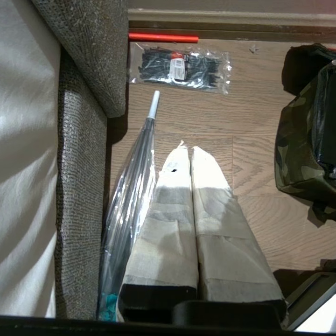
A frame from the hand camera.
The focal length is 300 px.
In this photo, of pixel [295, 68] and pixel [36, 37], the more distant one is pixel [295, 68].
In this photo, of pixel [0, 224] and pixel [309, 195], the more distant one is pixel [309, 195].
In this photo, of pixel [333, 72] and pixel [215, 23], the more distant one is pixel [215, 23].
